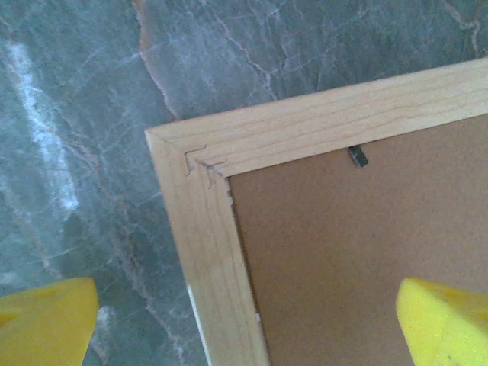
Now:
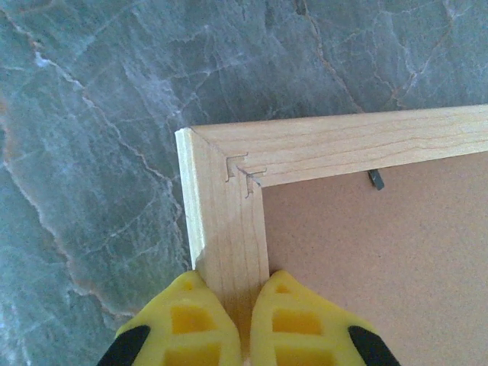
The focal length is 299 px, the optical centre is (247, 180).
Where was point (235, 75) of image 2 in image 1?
out of view
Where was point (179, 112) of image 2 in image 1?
[277, 11]
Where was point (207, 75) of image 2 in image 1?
out of view
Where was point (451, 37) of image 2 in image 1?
out of view
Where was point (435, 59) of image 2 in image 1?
out of view
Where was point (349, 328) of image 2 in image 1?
on the gripper
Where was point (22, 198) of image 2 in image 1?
[152, 83]
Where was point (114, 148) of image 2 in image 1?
[223, 42]
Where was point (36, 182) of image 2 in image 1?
[162, 70]
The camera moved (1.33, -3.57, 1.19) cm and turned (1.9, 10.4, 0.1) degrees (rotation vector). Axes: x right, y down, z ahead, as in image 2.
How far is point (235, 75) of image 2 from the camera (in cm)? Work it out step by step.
Match in image 1: out of view, so can't triangulate
Depth ≈ 10.3 cm
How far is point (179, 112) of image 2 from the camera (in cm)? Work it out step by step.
Match in image 1: (277, 11)
Lens distortion: small
Without the rotation = (277, 11) rotated by (-1.9, -10.4, -0.1) degrees = (222, 24)
Shift in y = 24 - 112 = -88 px
Pixels from centre = 24 - 180 = -156 px
Depth = (focal length * move down - pixels from centre * move ahead) / shift = (299 * (-3.57) - (-156) * 1.19) / (-88) = (-1067.43 - (-185.64)) / (-88) = -881.79 / (-88) = 10.0 cm
